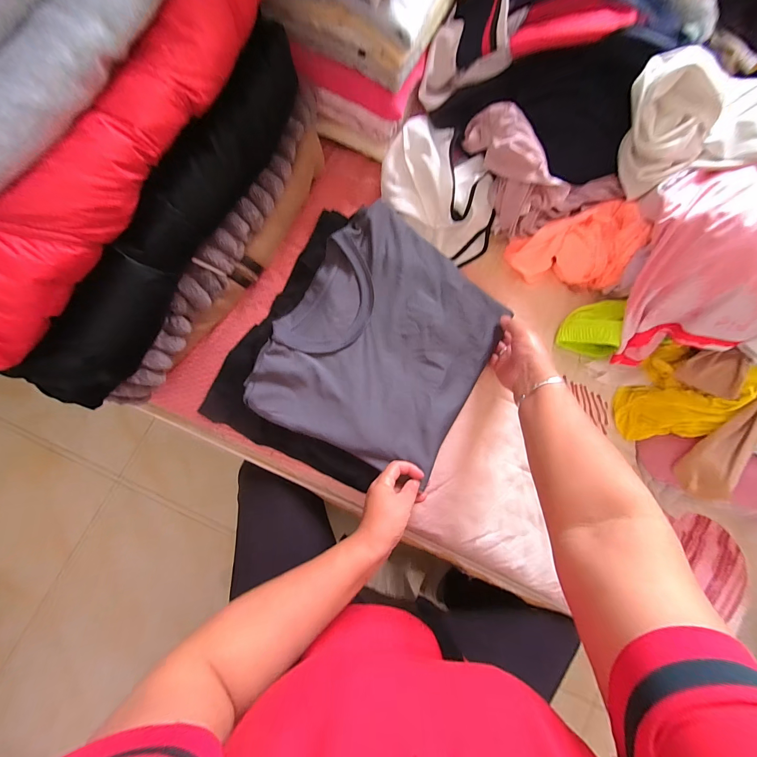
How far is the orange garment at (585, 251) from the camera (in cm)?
50.2
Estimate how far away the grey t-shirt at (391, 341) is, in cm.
49.0
